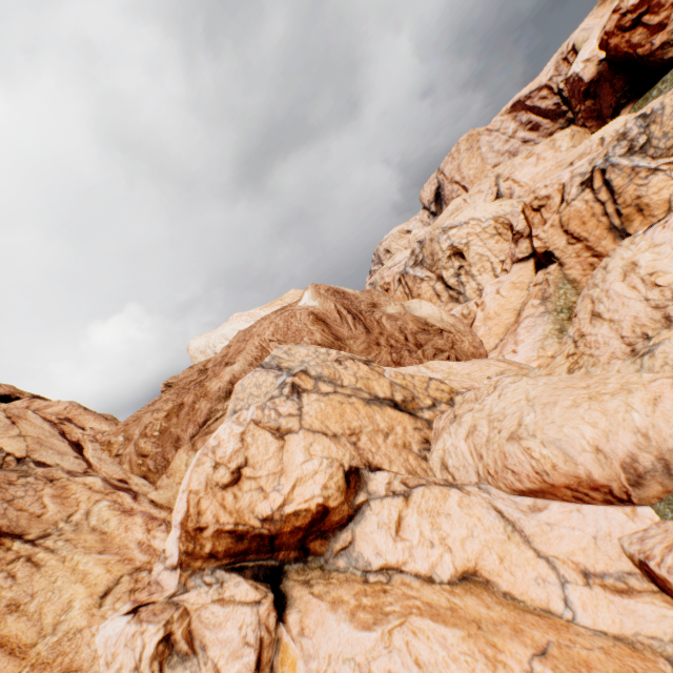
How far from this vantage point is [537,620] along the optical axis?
5773mm

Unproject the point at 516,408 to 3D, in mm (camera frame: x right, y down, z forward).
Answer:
(4689, 1873, 8750)

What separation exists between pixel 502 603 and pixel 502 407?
14.6ft

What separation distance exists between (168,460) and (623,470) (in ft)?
53.0

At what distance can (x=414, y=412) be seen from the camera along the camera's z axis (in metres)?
12.0

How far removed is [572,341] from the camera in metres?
9.36

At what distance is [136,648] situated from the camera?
697 cm

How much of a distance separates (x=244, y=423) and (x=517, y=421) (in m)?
7.74

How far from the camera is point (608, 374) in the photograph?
7.74m

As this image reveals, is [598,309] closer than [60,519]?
Yes

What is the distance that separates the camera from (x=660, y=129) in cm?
1878

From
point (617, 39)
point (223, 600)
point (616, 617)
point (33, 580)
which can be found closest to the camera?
point (616, 617)

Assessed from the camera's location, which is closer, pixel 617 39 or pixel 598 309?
pixel 598 309

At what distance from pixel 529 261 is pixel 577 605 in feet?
92.7

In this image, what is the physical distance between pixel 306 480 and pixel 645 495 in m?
6.85

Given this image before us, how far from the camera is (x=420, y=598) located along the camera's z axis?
6641 mm

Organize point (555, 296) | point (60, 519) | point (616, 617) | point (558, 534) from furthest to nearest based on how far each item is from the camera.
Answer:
point (555, 296) → point (60, 519) → point (558, 534) → point (616, 617)

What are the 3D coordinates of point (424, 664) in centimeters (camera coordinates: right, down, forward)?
(138, 514, 528)

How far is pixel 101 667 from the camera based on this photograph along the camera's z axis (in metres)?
7.11

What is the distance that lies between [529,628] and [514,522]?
1841 mm

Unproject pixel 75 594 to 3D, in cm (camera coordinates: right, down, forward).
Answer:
(-632, 625, 814)

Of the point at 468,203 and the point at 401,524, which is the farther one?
the point at 468,203

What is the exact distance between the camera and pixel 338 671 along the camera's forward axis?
224 inches
